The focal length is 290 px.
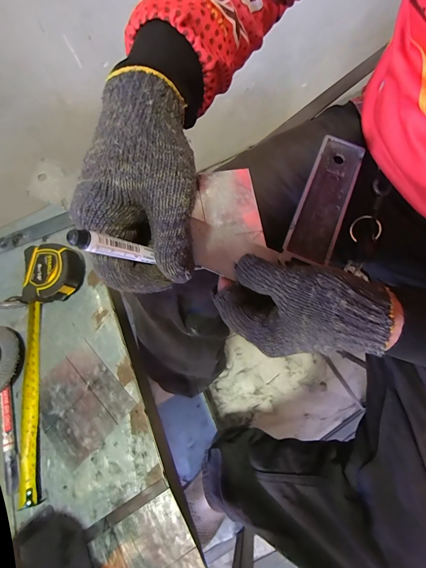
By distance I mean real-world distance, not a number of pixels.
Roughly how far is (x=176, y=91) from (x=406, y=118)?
0.214 meters

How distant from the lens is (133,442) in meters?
0.328

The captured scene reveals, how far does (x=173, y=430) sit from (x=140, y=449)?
415 mm

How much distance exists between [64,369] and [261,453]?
13.76 inches

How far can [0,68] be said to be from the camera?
0.606 metres

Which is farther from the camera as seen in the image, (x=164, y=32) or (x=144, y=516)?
(x=144, y=516)

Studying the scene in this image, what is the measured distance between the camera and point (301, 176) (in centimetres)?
31.2

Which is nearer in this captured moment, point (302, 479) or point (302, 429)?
point (302, 479)

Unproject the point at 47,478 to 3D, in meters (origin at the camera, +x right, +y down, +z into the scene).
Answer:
(-0.183, 0.215, 0.325)

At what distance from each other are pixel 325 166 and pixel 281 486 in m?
0.414

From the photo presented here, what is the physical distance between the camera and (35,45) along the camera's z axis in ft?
1.968

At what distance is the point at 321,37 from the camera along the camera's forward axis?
2.583 ft

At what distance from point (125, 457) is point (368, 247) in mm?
357

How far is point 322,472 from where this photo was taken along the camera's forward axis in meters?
0.338

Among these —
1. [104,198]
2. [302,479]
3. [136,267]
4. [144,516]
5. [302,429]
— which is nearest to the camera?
[104,198]

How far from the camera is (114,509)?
1.011ft

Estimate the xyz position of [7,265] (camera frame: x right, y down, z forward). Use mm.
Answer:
(-298, -27, 426)

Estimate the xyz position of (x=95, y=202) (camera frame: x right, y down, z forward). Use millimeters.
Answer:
(-71, -49, 178)

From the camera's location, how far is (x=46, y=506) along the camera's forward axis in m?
0.316

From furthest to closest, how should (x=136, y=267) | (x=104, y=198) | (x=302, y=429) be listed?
(x=302, y=429)
(x=136, y=267)
(x=104, y=198)

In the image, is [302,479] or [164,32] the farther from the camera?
[302,479]

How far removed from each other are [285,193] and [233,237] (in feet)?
0.251

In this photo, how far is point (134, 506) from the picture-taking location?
12.02 inches
